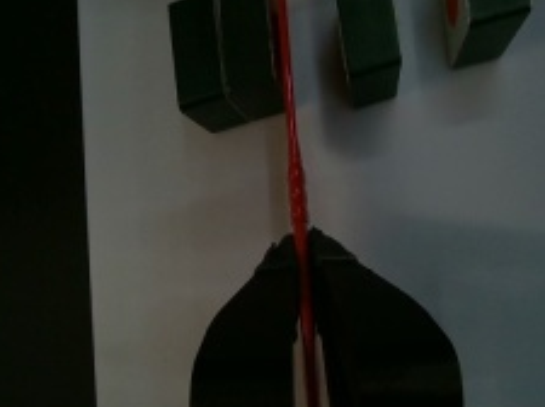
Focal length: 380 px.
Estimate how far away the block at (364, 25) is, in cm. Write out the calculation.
Actual size ≈ 2.2 cm
Endpoints: (339, 30), (396, 21)
Size in the image = √((396 − 339)² + (30 − 21)²) = 58 px
Distance from the camera = focal length × actual size / size in the image = 380 × 2.2 / 58 = 14.4 cm
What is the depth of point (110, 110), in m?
0.218
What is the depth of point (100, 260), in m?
0.216
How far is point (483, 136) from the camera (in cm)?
17.0
